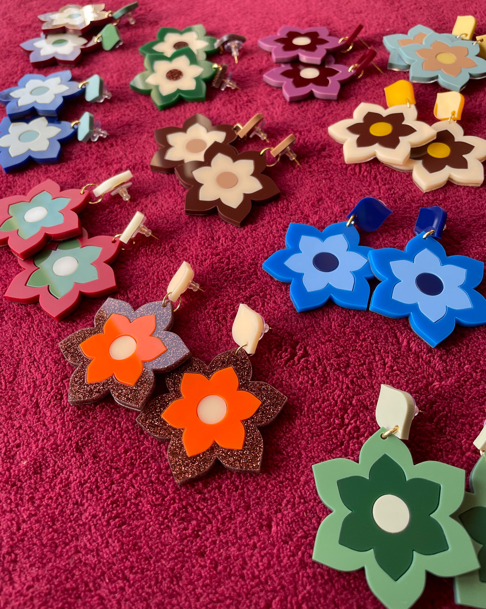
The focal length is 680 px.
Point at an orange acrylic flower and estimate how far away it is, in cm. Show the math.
Pixel: (212, 411)
Opposite edges: (179, 429), (246, 391)
Size in pixels = √((246 - 179)² + (429 - 391)²) = 77 px
Physical size ≈ 2.4 cm
Depth = focal length · physical size / size in pixels = 680 · 2.4 / 77 = 21.2 cm
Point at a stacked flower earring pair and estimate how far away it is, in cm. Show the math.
Pixel: (220, 165)
Opposite edges: (159, 148), (276, 184)
Size in pixels = √((276 - 159)² + (184 - 148)²) = 122 px
Physical size ≈ 5.0 cm
Depth = focal length · physical size / size in pixels = 680 · 5.0 / 122 = 27.9 cm
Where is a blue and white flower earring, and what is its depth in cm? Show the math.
Pixel: (329, 260)
Opposite edges: (290, 293), (390, 210)
Size in pixels = √((390 - 290)² + (293 - 210)²) = 130 px
Physical size ≈ 4.7 cm
Depth = focal length · physical size / size in pixels = 680 · 4.7 / 130 = 24.6 cm
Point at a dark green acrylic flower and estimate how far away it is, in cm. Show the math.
Pixel: (380, 537)
Opposite edges: (360, 476), (424, 554)
Size in pixels = √((424 - 360)² + (554 - 476)²) = 101 px
Physical size ≈ 2.8 cm
Depth = focal length · physical size / size in pixels = 680 · 2.8 / 101 = 18.9 cm
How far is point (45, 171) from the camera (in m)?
0.296
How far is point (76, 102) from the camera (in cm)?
33.0
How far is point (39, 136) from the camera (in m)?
0.305
